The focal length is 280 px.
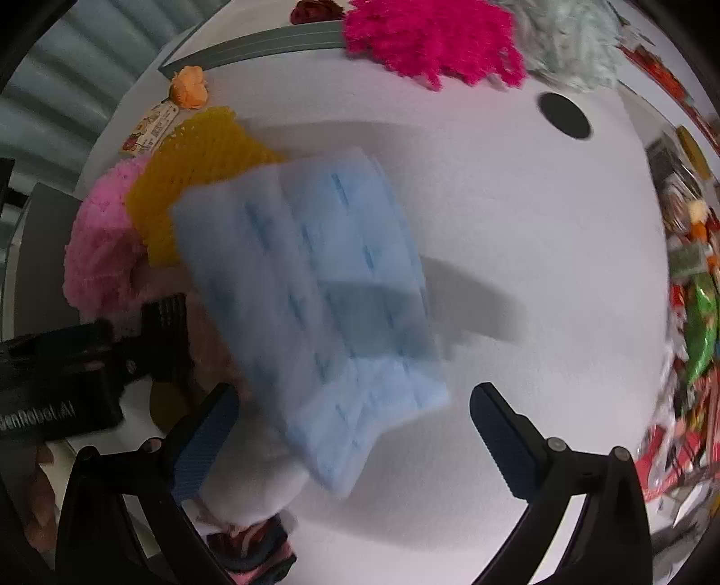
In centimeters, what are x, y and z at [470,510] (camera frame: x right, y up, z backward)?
(7.5, -13.1, -13.0)

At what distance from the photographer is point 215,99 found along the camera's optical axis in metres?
0.191

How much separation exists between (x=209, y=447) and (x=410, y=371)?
0.092 m

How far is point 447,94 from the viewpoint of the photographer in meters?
0.154

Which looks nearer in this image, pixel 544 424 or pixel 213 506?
pixel 213 506

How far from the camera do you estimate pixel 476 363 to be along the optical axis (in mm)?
139

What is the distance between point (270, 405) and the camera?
8.6cm

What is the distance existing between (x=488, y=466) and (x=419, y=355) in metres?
0.090

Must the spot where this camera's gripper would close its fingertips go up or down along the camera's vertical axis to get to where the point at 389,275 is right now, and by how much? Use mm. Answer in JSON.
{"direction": "up", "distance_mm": 49}

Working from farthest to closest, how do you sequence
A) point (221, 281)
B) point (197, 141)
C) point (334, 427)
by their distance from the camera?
1. point (197, 141)
2. point (334, 427)
3. point (221, 281)

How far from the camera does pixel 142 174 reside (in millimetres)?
122

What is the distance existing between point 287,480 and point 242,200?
0.127 m

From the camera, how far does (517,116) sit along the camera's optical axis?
14.5 cm

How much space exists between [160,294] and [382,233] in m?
0.176

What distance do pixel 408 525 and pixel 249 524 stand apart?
9.9cm

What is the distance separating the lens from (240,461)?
114mm

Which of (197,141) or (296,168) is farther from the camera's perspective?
(197,141)

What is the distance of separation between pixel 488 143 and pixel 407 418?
0.600ft

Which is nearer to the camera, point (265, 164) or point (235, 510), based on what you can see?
point (235, 510)

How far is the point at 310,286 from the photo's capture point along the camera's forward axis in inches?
3.63

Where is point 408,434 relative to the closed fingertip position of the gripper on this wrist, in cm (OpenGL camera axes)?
(3.0, -3.5, -1.2)

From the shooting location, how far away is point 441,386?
136mm

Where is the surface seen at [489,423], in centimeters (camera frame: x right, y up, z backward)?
(5.1, -4.4, -8.8)

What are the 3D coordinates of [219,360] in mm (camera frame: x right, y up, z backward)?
(-59, -23, -110)

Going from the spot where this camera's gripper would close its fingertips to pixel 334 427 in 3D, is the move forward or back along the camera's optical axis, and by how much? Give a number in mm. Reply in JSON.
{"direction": "back", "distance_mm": 26}

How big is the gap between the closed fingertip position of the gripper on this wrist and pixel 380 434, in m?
0.039

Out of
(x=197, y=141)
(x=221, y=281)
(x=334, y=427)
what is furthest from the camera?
(x=197, y=141)
